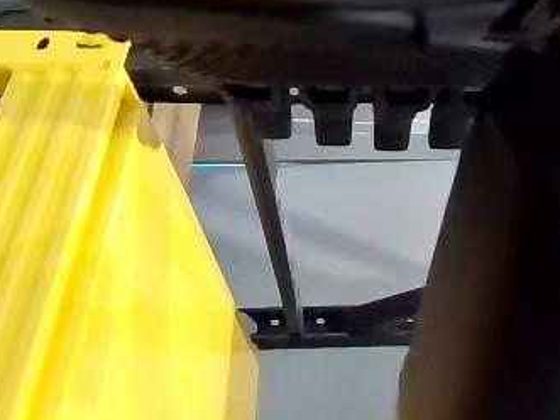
The image puts the spot at (232,93) at a depth of 0.106 m.
Seen from the camera, of the spot at (178,9) and the spot at (97,224) the further one is the spot at (97,224).
The image puts the spot at (114,82) at a depth of 0.218 m.
Along the camera's viewing axis, the spot at (97,138) is 0.205 m out.
In this photo, of the spot at (318,319) and the spot at (142,107), the more distant one is the spot at (318,319).
The Euclidean distance from the spot at (97,224) to the spot at (142,107) measures 0.058 m.
